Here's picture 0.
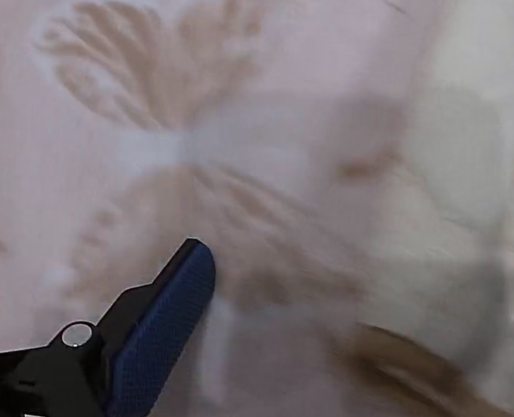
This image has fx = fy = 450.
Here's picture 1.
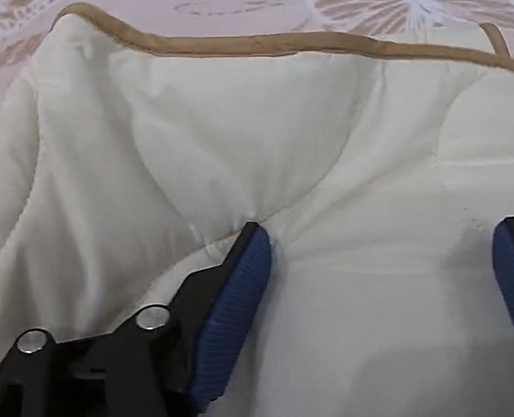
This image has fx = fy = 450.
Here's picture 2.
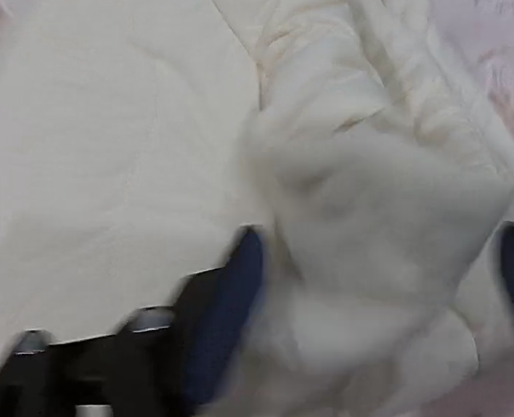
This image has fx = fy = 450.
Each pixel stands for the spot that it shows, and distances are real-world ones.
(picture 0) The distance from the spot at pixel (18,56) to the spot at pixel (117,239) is 7.1 cm.
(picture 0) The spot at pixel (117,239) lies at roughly 12.8 cm from the camera.
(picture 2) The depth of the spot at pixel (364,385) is 18.0 cm.
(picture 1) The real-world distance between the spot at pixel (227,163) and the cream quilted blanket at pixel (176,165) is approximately 1.5 cm.
